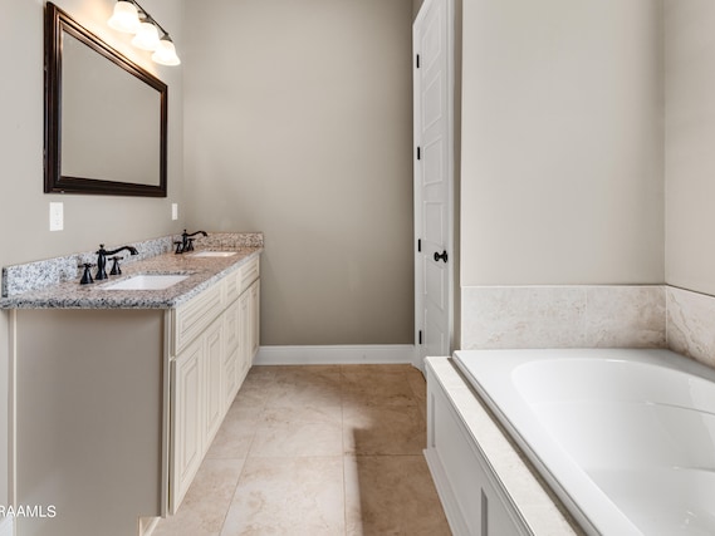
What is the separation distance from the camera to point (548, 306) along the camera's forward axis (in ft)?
6.58

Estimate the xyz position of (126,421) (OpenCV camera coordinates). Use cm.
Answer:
(-80, 53, 159)

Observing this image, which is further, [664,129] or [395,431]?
[395,431]

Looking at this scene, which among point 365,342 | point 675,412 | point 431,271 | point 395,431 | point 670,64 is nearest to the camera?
point 675,412

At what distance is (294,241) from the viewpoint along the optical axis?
3562 millimetres

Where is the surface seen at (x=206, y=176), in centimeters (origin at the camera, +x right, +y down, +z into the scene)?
(-114, -69, 348)

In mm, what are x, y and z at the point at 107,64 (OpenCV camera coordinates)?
(-1218, -991, 2236)

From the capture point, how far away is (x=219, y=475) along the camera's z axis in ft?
6.75

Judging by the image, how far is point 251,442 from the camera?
2351mm

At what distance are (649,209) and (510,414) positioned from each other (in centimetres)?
121

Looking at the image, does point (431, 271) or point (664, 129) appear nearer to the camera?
point (664, 129)

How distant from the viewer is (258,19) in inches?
136

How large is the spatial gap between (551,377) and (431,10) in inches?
89.4

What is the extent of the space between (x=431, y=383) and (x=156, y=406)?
1.09 meters

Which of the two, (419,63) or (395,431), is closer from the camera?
(395,431)

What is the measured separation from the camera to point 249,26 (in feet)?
11.4

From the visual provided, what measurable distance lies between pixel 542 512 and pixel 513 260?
116 centimetres

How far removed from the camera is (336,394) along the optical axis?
2.99 m

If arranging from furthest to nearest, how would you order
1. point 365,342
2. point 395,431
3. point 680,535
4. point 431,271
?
point 365,342
point 431,271
point 395,431
point 680,535

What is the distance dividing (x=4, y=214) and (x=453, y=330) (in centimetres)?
178

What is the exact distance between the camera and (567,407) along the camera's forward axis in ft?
5.69

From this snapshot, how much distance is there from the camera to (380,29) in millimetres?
3523

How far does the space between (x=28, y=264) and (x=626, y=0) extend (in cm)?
259
